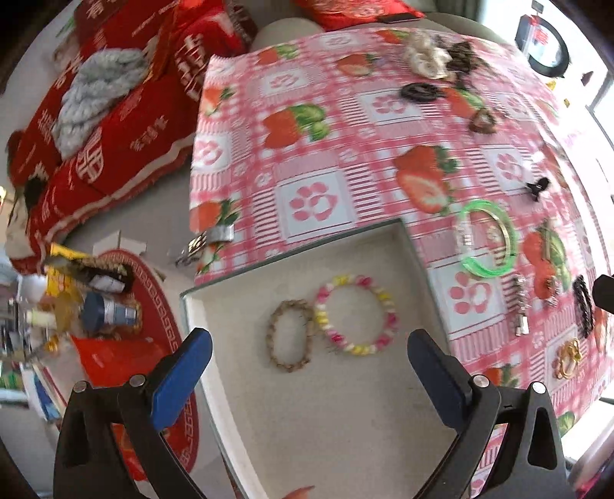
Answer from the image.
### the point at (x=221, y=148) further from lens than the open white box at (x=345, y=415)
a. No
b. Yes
b. Yes

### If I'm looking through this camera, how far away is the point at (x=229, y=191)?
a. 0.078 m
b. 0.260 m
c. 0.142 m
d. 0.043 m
b. 0.260 m

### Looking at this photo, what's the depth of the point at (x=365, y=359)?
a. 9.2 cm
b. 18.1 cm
b. 18.1 cm

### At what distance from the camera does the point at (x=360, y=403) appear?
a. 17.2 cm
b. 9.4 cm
a. 17.2 cm

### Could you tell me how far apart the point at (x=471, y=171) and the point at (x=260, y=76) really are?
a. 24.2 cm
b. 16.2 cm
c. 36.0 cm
c. 36.0 cm

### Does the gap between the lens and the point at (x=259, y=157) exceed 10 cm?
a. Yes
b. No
a. Yes

